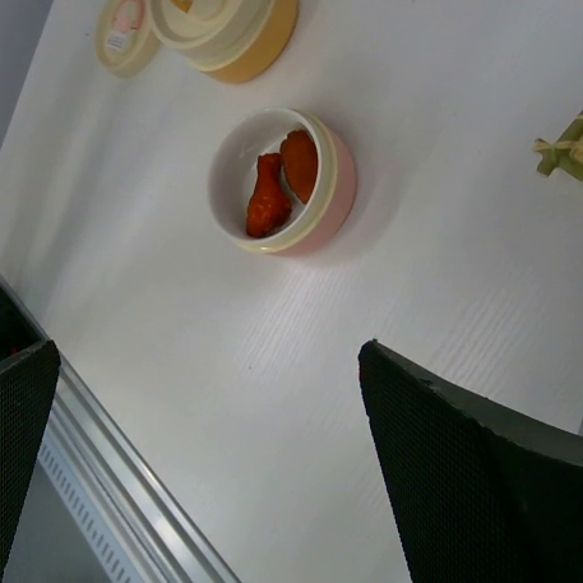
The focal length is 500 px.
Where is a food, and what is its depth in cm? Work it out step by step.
Pixel: (267, 213)
Edges: (253, 195), (288, 198)
Apparent span = √((288 − 253)² + (198 − 195)²) = 35 px
True span ≈ 2.9 cm
Depth = focal length × true span ÷ apparent span = 500 × 2.9 ÷ 35 = 41.4 cm
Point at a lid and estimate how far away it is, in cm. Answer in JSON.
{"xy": [125, 40], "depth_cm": 58.1}
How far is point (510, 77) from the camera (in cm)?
32.8
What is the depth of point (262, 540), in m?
0.41
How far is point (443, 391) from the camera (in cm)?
10.4
